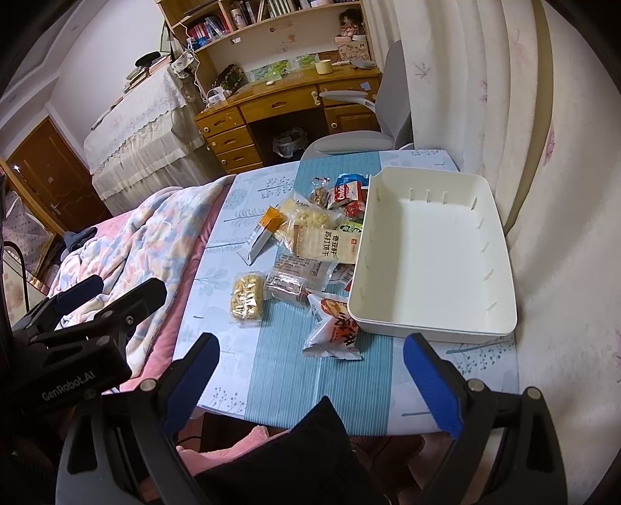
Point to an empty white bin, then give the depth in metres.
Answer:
(431, 253), 0.397 metres

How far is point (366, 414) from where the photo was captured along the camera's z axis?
0.291 m

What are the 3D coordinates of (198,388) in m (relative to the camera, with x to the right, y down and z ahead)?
(-0.048, 0.052, 0.085)

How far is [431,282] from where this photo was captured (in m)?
0.369

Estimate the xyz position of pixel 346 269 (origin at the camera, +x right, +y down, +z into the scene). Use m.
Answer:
(0.063, 0.005, 0.425)

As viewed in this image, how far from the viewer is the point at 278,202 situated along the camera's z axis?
574mm

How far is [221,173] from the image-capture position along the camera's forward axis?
1.653 meters

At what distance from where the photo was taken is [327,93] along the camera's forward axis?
91.1 centimetres

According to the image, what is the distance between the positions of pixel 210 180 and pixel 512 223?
5.834 feet

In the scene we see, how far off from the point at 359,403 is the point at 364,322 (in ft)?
0.430

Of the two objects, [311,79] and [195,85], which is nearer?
[311,79]

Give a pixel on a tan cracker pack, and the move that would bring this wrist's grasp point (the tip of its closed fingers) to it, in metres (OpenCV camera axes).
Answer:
(326, 243), offset (0.026, -0.078, 0.289)

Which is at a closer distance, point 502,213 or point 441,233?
point 502,213

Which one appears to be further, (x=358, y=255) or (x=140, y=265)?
(x=140, y=265)

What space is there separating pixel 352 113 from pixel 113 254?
148.0cm

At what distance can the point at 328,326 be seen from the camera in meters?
0.315

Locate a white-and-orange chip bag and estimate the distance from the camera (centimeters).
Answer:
(336,328), 31.6 centimeters

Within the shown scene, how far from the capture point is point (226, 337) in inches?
16.25

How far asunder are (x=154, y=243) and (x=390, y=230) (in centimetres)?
90.1

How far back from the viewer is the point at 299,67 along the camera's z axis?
127.3 cm
